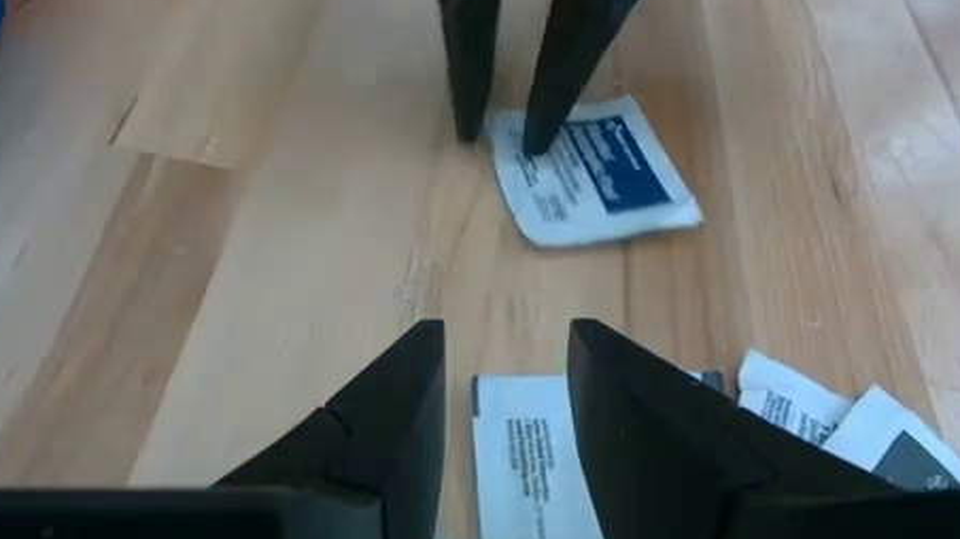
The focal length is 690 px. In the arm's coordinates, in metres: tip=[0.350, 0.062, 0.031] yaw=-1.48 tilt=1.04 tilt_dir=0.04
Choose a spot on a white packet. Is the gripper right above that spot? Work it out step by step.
White packet: at (593, 194)
Going straight down, the gripper lands at: (481, 458)
Gap right in the picture ≈ 0.033 m
Gap up in the picture ≈ 0.076 m
Picture right, in the arm's axes = (cos(yaw), sin(yaw)) = (cos(-1.48), sin(-1.48)) = (0.091, -0.996)
Picture up, in the arm's axes = (-sin(yaw), cos(yaw)) = (0.996, 0.091)
Move = gap right · picture right + gap up · picture up = 0.033 · (0.091, -0.996) + 0.076 · (0.996, 0.091) = (0.079, -0.026) m
New position = tip + move = (0.350, 0.062) + (0.079, -0.026) = (0.429, 0.036) m
Length of the move = √(0.079² + (-0.026)²) = 0.083 m
Lined up (within 0.02 m)? 0.083 ≥ 0.02, so no
